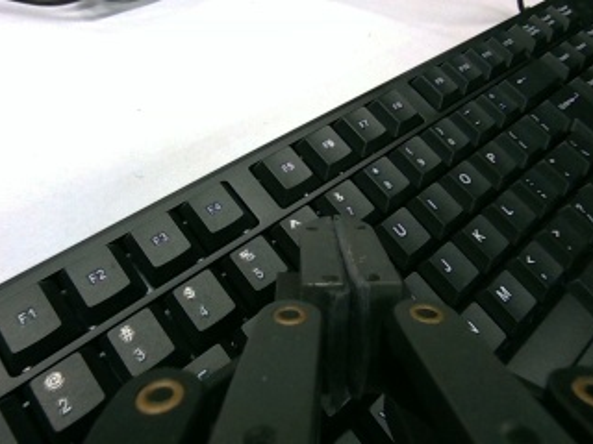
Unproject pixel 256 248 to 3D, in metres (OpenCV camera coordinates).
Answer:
(-0.012, 0.008, 0.121)

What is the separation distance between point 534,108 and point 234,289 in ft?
0.535

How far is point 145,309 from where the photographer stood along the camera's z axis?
0.107 metres

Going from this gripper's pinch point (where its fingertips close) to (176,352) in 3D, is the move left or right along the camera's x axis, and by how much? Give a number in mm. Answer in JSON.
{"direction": "left", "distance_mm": 42}

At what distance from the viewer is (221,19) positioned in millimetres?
202

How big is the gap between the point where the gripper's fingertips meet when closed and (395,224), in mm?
32

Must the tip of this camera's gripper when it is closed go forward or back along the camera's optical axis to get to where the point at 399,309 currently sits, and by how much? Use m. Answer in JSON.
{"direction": "back", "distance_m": 0.043}

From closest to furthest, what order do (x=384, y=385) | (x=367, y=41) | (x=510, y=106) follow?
1. (x=384, y=385)
2. (x=510, y=106)
3. (x=367, y=41)

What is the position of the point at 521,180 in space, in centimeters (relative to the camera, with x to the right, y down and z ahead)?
(8.8, -1.6, 15.6)

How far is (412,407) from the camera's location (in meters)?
0.064

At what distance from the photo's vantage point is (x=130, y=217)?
0.397ft

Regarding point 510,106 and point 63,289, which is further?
point 510,106

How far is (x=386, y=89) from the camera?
0.168m

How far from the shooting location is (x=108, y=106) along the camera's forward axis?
0.164 metres

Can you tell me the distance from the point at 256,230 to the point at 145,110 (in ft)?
0.265

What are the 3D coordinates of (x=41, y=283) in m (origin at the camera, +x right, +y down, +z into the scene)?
(-0.067, 0.016, 0.106)

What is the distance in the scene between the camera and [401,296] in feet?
0.256

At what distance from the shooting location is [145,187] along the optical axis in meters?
0.150

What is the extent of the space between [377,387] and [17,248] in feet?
0.397

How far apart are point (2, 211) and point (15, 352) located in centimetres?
6.1

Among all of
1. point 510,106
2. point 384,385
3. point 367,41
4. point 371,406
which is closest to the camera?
point 384,385

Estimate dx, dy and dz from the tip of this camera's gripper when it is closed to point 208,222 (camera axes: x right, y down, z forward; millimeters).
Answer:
(-37, -7, 8)

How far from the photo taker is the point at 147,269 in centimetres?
11.4

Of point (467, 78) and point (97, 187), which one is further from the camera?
point (467, 78)

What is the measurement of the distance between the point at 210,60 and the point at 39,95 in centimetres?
7.2

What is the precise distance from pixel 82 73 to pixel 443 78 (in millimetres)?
155

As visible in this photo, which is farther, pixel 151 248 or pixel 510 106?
pixel 510 106
